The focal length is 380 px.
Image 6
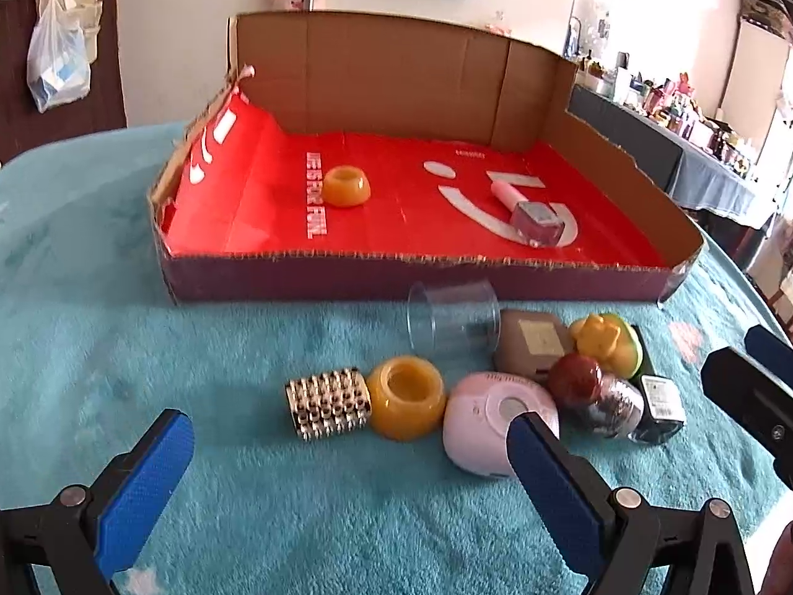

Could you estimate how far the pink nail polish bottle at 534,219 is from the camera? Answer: 25.3 cm
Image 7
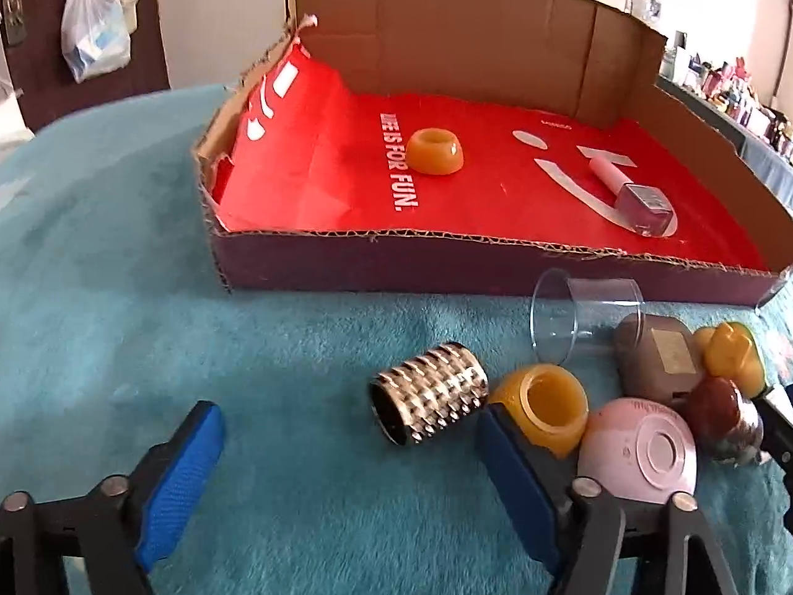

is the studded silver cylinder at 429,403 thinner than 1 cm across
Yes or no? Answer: no
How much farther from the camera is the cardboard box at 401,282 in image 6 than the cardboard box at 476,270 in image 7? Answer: 5.4 cm
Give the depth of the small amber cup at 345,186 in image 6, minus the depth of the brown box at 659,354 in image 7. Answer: 14.8 cm
